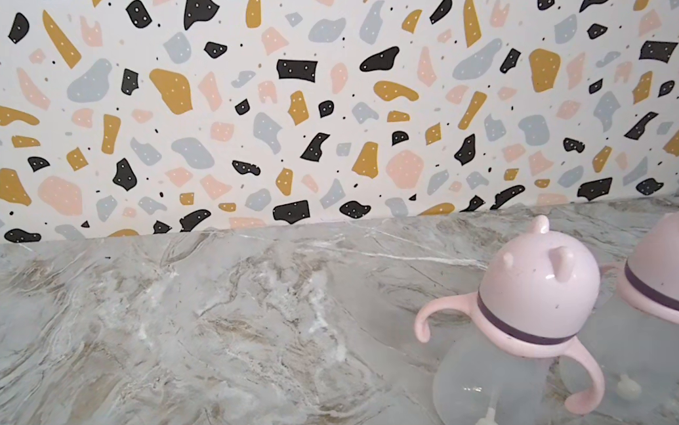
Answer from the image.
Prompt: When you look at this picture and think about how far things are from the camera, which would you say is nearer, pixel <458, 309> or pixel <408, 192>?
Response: Pixel <458, 309>.

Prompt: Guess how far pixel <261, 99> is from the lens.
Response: Roughly 586mm.

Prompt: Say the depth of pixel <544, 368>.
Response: Roughly 365mm.

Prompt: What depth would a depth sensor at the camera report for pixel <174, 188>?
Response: Roughly 597mm.

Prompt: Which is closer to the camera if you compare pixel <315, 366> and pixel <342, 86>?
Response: Pixel <315, 366>.

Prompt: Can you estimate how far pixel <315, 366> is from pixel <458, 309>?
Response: Roughly 153mm.

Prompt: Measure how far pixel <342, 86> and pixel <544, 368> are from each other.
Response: Roughly 395mm.

